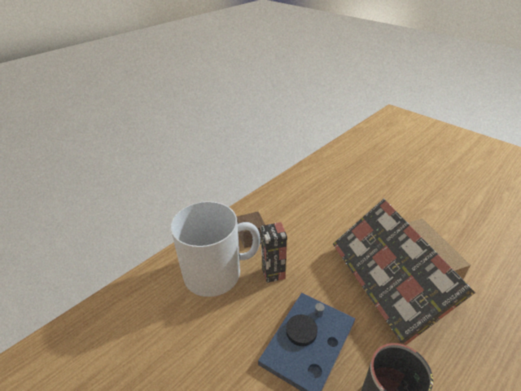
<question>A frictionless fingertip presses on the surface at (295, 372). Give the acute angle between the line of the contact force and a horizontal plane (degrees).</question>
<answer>Approximately 90°.</answer>
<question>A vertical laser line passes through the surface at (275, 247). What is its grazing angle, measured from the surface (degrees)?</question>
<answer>Approximately 0°.</answer>
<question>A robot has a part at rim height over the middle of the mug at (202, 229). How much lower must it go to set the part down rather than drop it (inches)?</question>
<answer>Approximately 3.8 inches.</answer>
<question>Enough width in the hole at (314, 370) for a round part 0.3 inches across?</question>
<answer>Yes.</answer>
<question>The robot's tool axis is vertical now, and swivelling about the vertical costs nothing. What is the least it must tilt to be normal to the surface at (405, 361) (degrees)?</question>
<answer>Approximately 90°.</answer>
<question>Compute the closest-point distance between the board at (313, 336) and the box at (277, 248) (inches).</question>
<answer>Approximately 1.4 inches.</answer>
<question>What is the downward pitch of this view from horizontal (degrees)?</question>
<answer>Approximately 39°.</answer>
